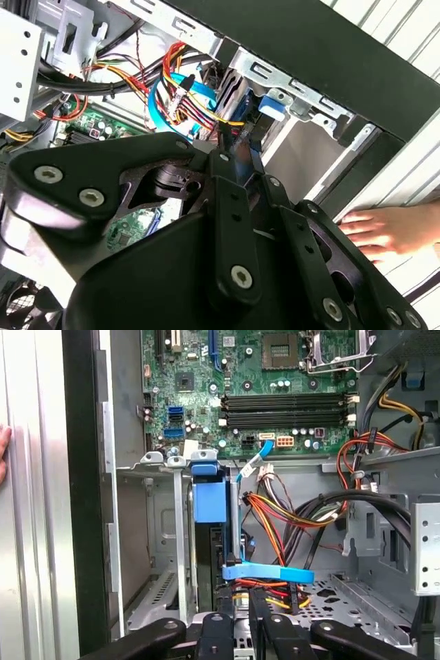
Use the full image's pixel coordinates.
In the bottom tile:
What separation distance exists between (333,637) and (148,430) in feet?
0.944

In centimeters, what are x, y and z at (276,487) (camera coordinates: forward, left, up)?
(33.4, -6.7, 0.9)

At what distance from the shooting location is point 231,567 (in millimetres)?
175

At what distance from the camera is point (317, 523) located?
0.884 feet

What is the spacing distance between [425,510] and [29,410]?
42.2 cm

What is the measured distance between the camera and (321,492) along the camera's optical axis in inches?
13.24

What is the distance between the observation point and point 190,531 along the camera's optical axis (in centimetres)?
19.3

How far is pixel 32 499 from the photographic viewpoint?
348 millimetres

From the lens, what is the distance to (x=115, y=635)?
6.98 inches

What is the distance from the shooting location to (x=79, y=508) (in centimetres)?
17.0

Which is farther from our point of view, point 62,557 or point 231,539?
point 62,557

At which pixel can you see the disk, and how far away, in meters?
(208,501), 0.186 meters

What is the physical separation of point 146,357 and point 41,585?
0.311m

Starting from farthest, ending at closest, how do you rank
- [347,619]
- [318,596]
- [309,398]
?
1. [309,398]
2. [318,596]
3. [347,619]

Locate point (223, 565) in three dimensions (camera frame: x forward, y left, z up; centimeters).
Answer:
(18.0, -0.2, -4.6)

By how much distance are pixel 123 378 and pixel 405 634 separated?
321 millimetres

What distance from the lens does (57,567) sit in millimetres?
350

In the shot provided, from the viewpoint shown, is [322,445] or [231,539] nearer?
[231,539]
